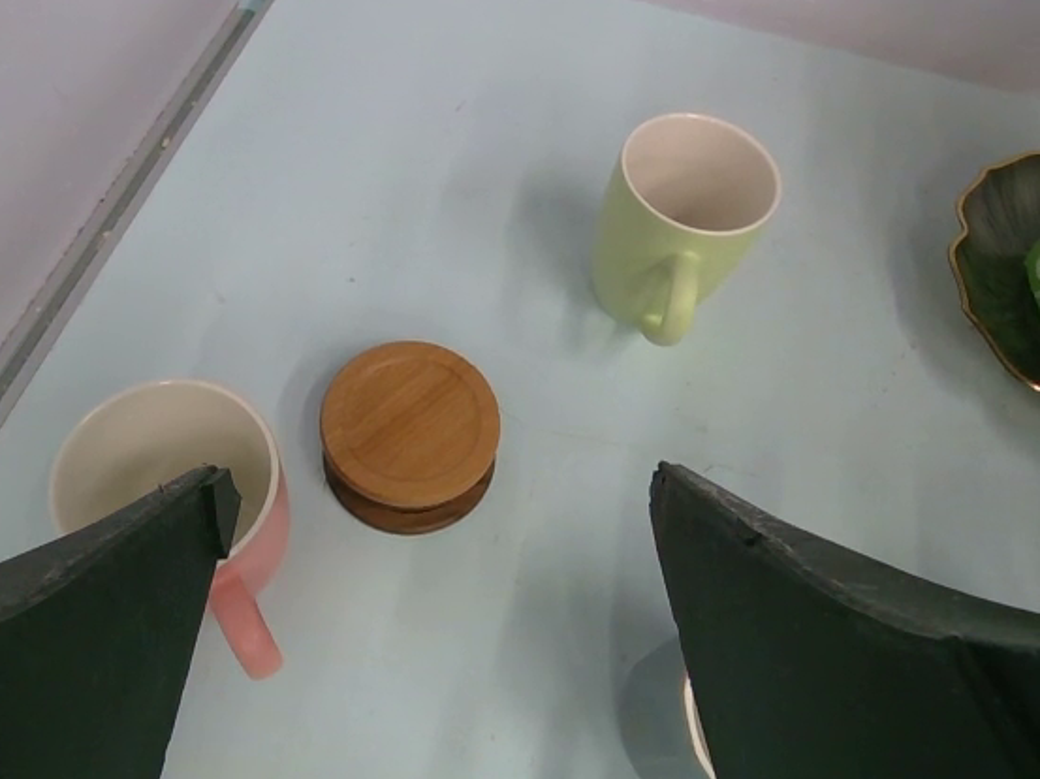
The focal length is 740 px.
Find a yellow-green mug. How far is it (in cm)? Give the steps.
Position in the image: (694, 183)
Endpoints: (606, 310), (734, 126)
Span in the image = sqrt((734 - 606)^2 + (310 - 126)^2) = 224 px
Real span ≈ 11.7 cm
Depth = focal length * real span / span in the image = 740 * 11.7 / 224 = 38.7 cm
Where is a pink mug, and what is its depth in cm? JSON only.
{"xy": [157, 431], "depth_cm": 30.3}
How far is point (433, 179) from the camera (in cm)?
48.5
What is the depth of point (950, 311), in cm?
46.3
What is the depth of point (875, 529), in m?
0.390
